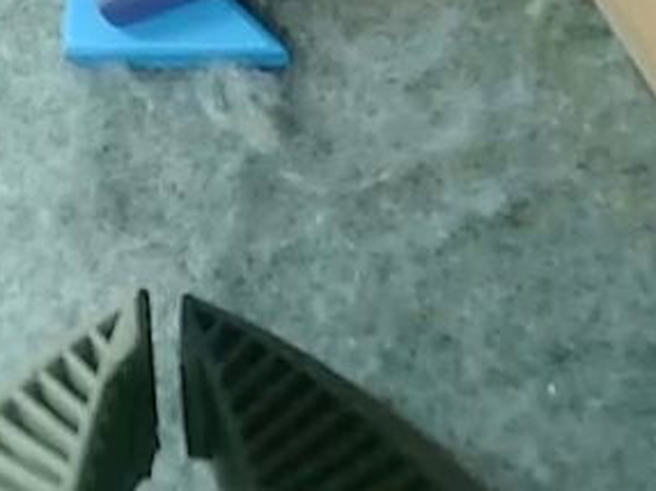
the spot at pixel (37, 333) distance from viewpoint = 6.1 in
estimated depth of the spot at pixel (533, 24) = 5.9 in
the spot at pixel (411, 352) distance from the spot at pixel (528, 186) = 1.1 in
